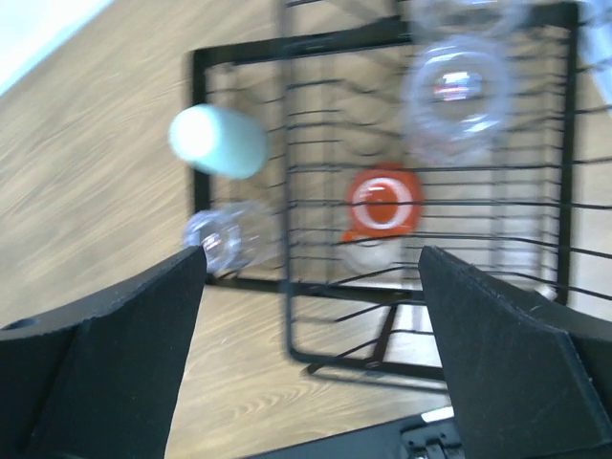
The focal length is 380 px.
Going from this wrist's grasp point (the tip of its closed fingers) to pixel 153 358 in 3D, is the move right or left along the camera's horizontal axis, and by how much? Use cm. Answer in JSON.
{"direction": "left", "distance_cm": 4.1}

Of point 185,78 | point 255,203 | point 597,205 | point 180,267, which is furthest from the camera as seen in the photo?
point 185,78

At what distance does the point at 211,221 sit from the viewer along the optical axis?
1.418 feet

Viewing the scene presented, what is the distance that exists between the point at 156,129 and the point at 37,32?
0.215 m

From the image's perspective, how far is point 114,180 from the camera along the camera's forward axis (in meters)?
0.583

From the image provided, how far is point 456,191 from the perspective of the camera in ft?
1.385

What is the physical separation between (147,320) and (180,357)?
0.084 ft

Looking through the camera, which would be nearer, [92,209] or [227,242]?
[227,242]

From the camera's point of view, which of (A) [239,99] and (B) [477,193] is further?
(A) [239,99]

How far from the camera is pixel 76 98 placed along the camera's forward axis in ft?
2.010

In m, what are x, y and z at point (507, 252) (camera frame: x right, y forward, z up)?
(0.216, 0.406, -0.023)

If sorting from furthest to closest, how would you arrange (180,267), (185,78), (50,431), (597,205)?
1. (185,78)
2. (597,205)
3. (180,267)
4. (50,431)

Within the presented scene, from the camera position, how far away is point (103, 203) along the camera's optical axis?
1.927 feet

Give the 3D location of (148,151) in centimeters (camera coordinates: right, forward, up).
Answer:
(-24.6, 56.6, 12.2)

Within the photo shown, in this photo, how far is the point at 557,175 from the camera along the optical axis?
393mm

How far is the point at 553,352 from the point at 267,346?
0.459 m

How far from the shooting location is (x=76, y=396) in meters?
0.067

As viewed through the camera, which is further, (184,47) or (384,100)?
(184,47)

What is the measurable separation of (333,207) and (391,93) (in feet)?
0.501

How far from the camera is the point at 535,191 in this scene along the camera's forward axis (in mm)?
399

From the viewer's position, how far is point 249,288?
0.494 m

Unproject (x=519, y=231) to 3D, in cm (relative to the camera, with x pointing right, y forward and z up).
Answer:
(22.8, 40.3, 0.0)

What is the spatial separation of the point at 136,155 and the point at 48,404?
578mm

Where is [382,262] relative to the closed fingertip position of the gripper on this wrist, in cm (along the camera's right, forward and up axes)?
(8.7, 29.3, -1.9)

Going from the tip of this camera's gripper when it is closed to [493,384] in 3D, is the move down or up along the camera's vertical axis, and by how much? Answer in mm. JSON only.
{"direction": "down", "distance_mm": 21}

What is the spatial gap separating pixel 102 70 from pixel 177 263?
61.7 cm

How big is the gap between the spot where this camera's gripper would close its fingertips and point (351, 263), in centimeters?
31.1
